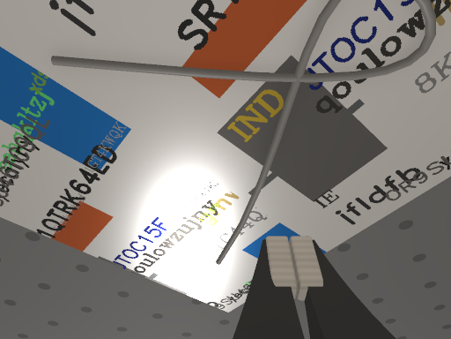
In the direction the gripper is pointing, how far off is point <386, 49> in inches? Roughly is fine. 4 in
What is the depth gap between the gripper fingertips and point <417, 297>, along the approach direction only in inches? Roughly is fine. 4 in
gripper has to go left to reach point <378, 309>? no
gripper pushed 3 in where it points... still short of point <378, 309>? yes
Is point <386, 49> on the gripper's line, within 2 in? no
Do you need to move left to be aligned with point <417, 297>? no
